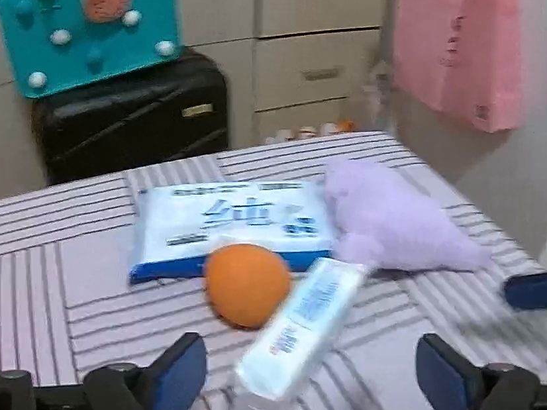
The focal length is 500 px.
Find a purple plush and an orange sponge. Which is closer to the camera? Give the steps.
Purple plush: pixel (387, 223), depth ≈ 26.4 cm
Orange sponge: pixel (248, 280), depth ≈ 23.4 cm
Compare the depths: 23.4 < 26.4
Closer to the camera: orange sponge
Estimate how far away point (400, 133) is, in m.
1.21
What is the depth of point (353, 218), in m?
0.27
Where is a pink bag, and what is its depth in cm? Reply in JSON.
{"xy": [457, 32], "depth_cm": 86.1}
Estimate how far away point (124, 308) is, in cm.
24.9
